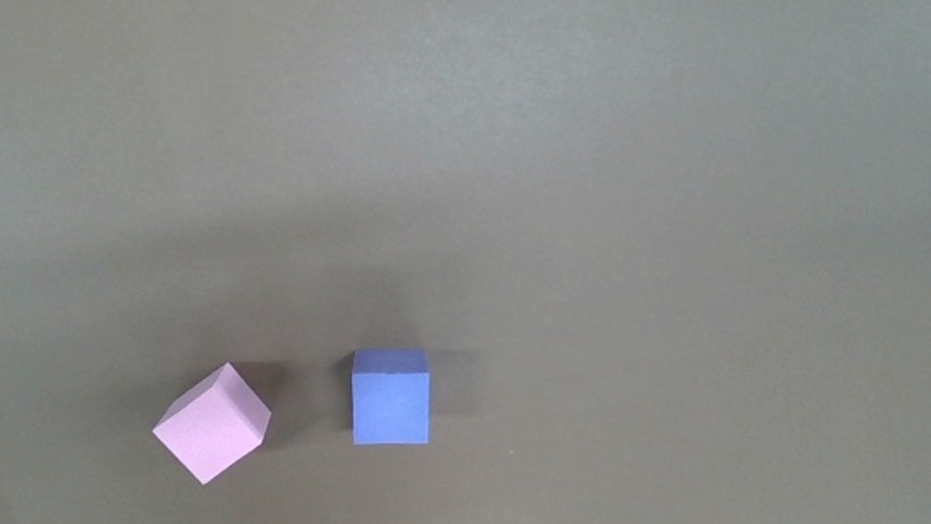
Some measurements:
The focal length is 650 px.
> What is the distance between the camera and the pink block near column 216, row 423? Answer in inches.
Approximately 19.8 inches.
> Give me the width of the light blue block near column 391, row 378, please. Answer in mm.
That'd be about 58 millimeters.
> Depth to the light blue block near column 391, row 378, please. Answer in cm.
It's roughly 50.5 centimeters from the lens.
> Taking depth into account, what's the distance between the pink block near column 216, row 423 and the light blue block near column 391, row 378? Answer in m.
Approximately 0.139 meters.
